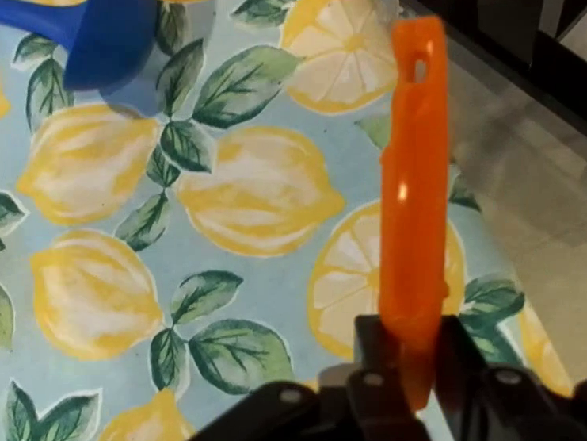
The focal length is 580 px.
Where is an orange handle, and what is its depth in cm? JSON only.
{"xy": [413, 187], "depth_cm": 14.6}
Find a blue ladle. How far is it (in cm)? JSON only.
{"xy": [103, 28], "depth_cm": 27.5}
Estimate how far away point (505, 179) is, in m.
1.01
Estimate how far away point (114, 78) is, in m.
0.30
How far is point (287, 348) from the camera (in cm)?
28.6
